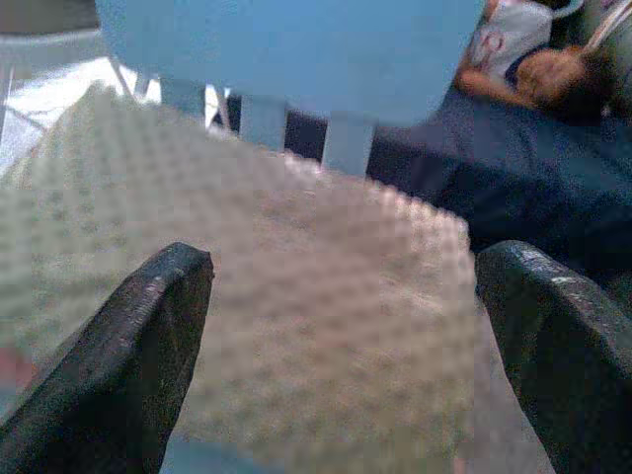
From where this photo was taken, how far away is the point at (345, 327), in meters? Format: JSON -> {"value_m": 0.264}
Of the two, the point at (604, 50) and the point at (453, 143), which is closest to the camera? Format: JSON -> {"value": "point at (453, 143)"}
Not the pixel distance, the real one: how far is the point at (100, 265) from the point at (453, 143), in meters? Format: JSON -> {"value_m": 0.715}
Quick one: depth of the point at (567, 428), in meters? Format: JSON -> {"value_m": 0.069}
